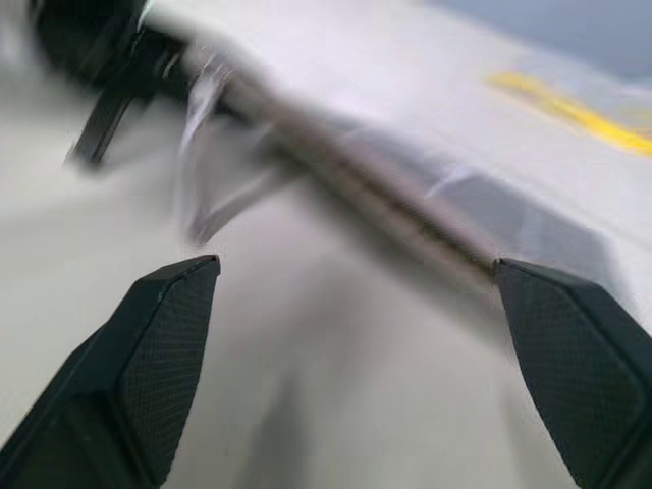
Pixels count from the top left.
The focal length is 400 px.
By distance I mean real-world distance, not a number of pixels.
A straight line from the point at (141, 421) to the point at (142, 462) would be 0.7 centimetres long.
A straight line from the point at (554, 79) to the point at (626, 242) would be 30.0 centimetres long.
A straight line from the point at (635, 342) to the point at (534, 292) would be 2.2 centimetres long.
